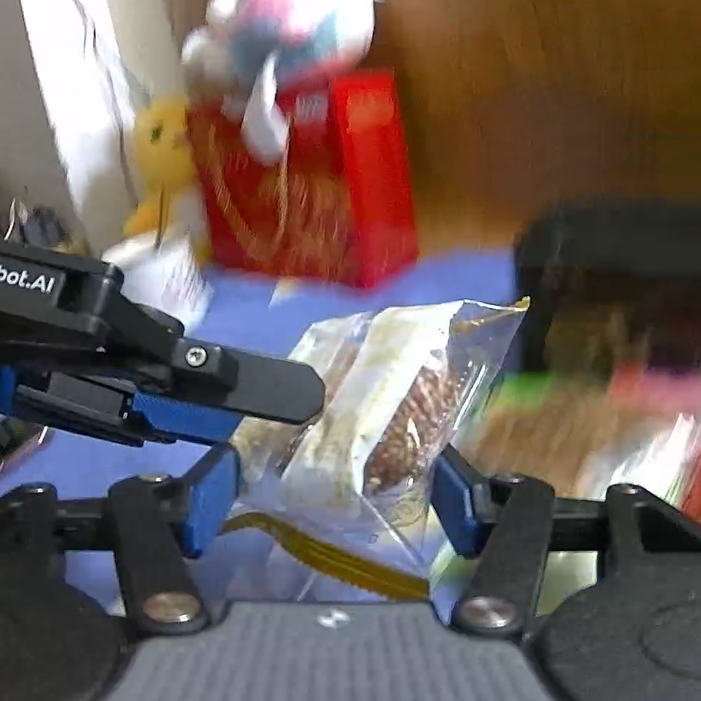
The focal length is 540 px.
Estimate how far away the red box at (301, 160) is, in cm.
52.9
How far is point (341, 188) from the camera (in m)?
0.471
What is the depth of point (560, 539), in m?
0.087
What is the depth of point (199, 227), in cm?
62.4
